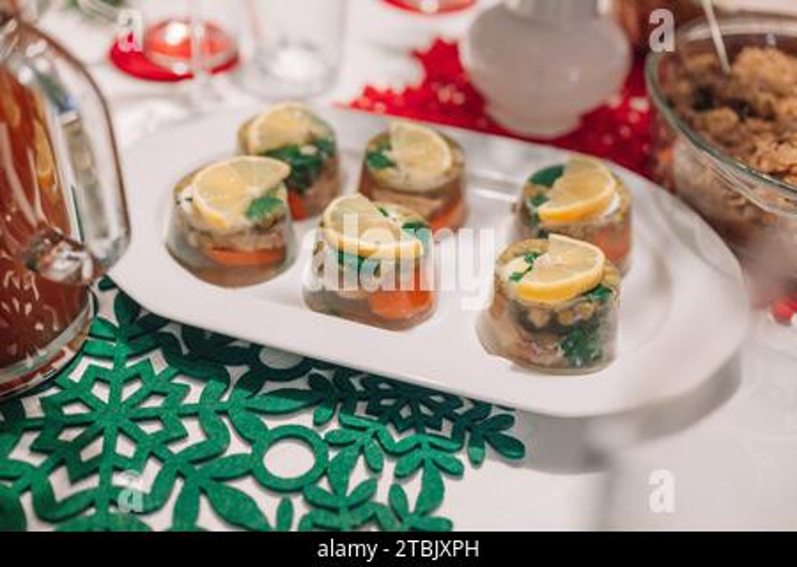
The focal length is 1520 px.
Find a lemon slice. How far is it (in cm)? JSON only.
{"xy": [367, 231], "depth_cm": 79.9}
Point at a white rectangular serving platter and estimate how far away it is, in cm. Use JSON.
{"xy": [447, 348], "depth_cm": 77.1}
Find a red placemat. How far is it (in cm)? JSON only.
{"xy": [470, 110], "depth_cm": 99.0}
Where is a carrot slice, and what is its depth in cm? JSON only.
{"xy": [247, 257], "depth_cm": 82.2}
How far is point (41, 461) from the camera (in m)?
0.73
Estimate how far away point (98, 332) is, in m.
0.79
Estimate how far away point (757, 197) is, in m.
0.82
